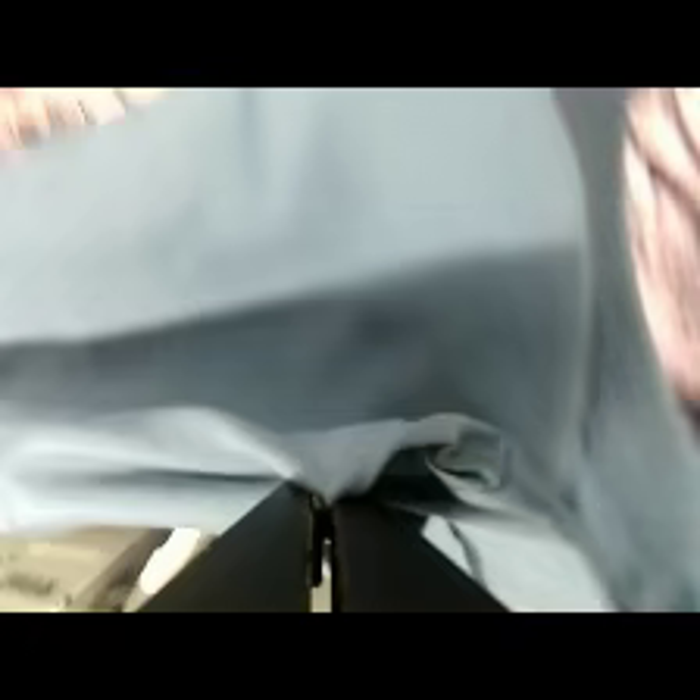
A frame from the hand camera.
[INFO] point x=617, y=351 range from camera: 21 cm
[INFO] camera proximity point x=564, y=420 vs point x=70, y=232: Point x=564, y=420
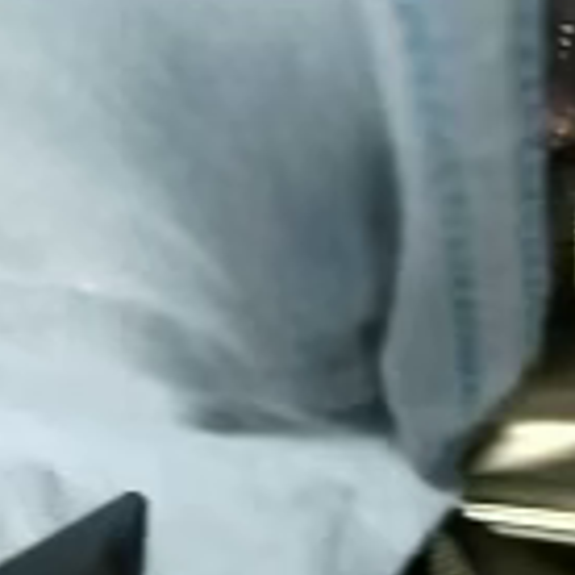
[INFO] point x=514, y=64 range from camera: 10 cm
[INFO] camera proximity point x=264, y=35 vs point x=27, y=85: Point x=264, y=35
